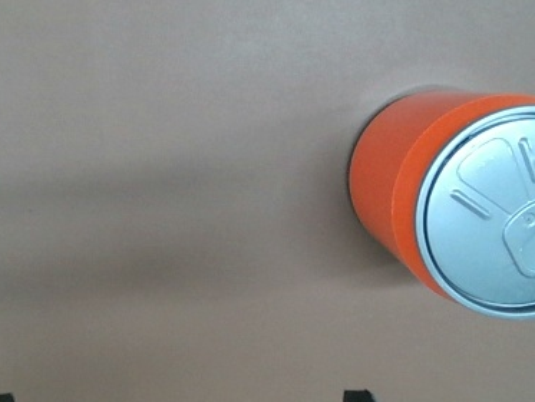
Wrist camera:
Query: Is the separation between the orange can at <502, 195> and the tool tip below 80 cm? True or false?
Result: true
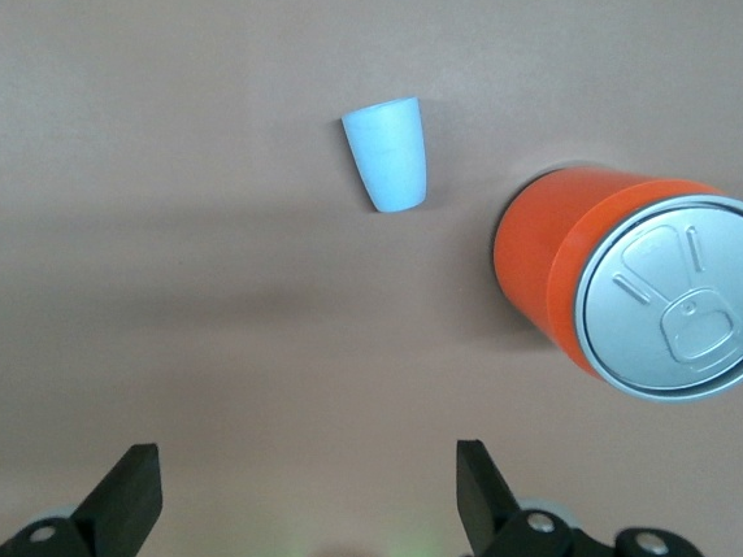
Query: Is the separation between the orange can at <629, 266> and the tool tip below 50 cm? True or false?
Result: true
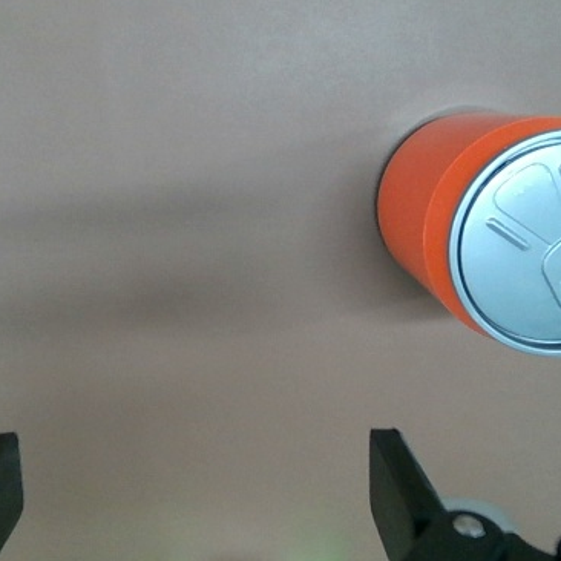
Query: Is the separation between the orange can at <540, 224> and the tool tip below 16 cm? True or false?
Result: false
